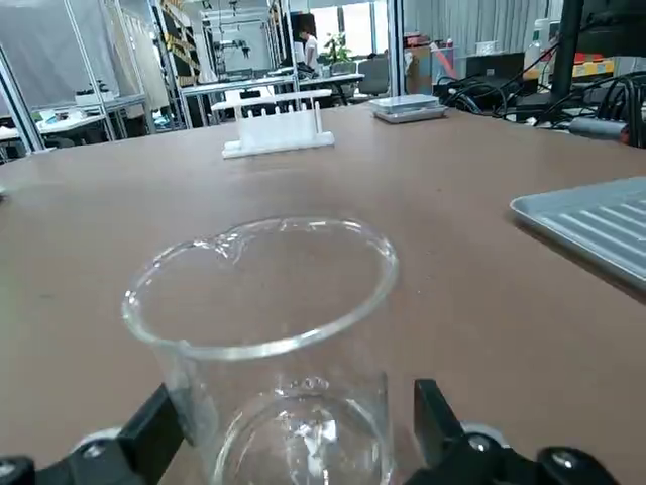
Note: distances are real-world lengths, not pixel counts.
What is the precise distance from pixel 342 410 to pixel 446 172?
0.417 metres

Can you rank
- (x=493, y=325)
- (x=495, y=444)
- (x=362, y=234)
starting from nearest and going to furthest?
1. (x=495, y=444)
2. (x=493, y=325)
3. (x=362, y=234)

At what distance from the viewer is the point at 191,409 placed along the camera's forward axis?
133 millimetres

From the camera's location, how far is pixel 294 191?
1.698 feet

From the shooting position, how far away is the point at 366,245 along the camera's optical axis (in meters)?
0.287

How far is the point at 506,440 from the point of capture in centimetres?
16.1

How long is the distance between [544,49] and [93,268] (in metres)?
1.331

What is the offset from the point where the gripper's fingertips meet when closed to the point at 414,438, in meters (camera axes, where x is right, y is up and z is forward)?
(0.047, -0.029, 0.011)

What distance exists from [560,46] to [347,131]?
0.564m

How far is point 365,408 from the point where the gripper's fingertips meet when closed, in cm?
3.2

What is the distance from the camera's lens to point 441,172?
0.515m

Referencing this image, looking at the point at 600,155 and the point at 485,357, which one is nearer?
the point at 485,357

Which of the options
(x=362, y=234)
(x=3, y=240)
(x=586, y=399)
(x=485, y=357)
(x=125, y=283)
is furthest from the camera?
(x=3, y=240)

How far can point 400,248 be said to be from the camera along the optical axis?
13.05 inches

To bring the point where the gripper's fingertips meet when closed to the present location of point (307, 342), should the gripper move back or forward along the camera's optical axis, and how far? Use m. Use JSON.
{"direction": "back", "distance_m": 0.032}

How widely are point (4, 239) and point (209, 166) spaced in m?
0.334

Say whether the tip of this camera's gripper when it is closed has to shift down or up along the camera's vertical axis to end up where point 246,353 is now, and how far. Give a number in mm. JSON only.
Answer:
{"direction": "up", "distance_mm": 21}

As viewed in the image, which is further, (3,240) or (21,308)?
(3,240)

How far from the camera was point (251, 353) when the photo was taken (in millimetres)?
120

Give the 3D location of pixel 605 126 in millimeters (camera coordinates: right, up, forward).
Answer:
(422, 176, 582)

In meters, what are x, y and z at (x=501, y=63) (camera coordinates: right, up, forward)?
(0.496, 0.508, 1.089)

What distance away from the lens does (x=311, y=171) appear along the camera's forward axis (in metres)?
0.602

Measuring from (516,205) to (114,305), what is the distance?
1.151 feet

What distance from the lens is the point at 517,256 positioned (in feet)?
0.971

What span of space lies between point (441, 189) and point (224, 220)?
0.253 meters

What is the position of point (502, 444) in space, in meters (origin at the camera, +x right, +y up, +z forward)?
(0.044, -0.050, 0.097)
